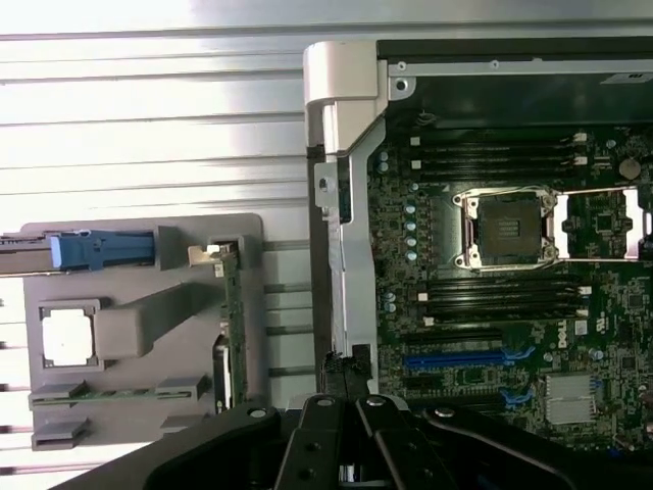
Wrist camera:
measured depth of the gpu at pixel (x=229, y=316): 293 mm
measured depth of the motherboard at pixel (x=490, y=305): 364 mm
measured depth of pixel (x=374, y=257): 360 mm
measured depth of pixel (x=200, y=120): 371 mm
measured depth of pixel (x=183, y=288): 344 mm
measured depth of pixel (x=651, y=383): 375 mm
